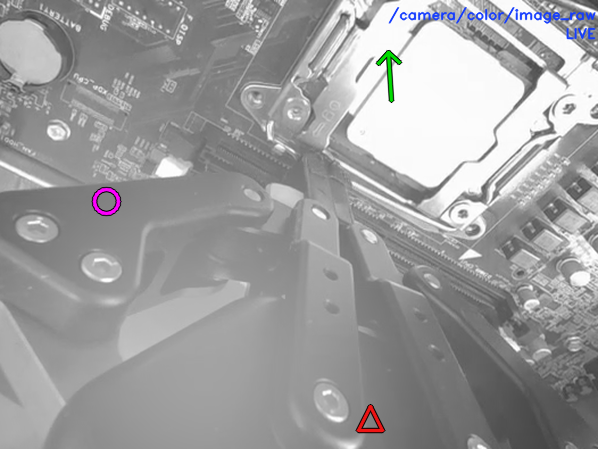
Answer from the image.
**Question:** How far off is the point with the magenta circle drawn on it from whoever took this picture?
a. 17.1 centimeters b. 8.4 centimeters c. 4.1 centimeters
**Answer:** b

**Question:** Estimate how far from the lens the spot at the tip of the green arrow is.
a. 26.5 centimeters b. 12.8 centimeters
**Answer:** b

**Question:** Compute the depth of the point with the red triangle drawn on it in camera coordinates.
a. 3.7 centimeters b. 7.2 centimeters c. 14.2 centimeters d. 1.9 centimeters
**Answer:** b

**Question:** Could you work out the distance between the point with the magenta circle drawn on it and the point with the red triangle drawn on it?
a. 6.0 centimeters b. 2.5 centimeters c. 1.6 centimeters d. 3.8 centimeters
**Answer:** a

